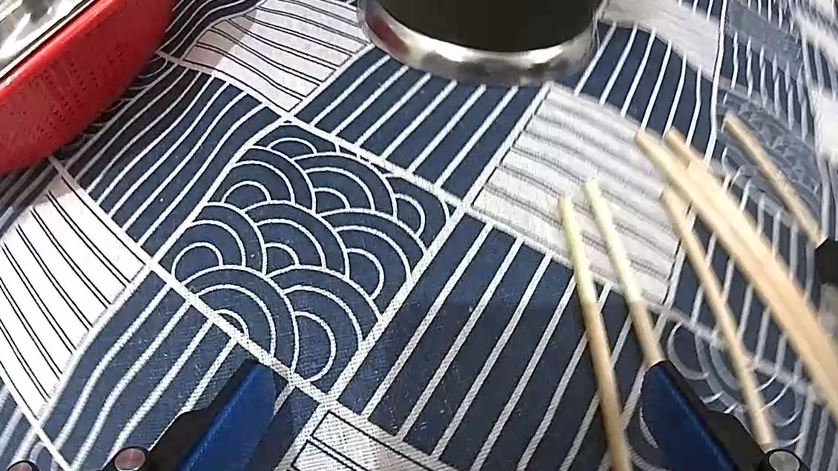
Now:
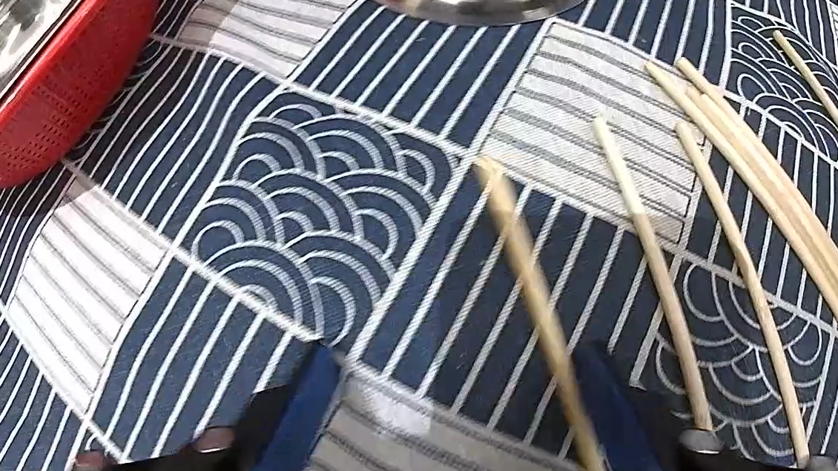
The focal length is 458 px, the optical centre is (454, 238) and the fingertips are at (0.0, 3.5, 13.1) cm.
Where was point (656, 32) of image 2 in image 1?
[647, 104]
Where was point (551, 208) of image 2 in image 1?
[540, 263]
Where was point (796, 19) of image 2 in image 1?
[778, 101]
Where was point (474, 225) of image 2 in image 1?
[464, 273]
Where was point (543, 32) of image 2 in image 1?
[541, 96]
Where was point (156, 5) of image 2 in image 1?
[166, 22]
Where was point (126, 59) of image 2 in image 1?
[130, 68]
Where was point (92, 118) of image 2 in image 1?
[87, 120]
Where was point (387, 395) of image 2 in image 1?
[366, 435]
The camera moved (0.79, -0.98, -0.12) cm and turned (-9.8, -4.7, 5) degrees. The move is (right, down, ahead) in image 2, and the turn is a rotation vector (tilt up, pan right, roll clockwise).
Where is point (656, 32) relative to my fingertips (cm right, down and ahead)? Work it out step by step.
In image 1: (647, 104)
Lens distortion: too large to triangulate
Estimated depth ≈ 16.6 cm
Right of the camera ≈ 8.6 cm
Down from the camera ≈ -8.7 cm
Offset = (right, down, depth) - fingertips = (8.6, -8.7, 16.6) - (0.0, 3.5, 13.1) = (8.6, -12.2, 3.5) cm
Would the fingertips close on that exact spot? no
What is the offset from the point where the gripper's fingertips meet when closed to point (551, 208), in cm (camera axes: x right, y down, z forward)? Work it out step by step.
In image 1: (540, 263)
Lens distortion: small
With the camera's turn undone = (540, 263) rotated by (9.8, 4.7, -5) degrees = (579, 175)
Parallax in y = 175 - 208 = -33 px
Pixels from centre = 175 - 238 = -63 px
Depth = (focal length · move down - pixels from centre · move ahead) / parallax = (458 · (-0.98) - (-63) · (-0.12)) / (-33) = (-448.84 - 7.56) / (-33) = -456.4 / (-33) = 13.8 cm
Right of the camera = (x - centre x) · depth / focal length = (551 - 454) · 13.8 / 458 = 2.9 cm
Down from the camera = (y - centre y) · depth / focal length = (208 - 238) · 13.8 / 458 = -0.9 cm
Offset = (right, down, depth) - fingertips = (2.9, -0.9, 13.8) - (0.0, 3.5, 13.1) = (2.9, -4.4, 0.7) cm
Would the fingertips close on that exact spot? no
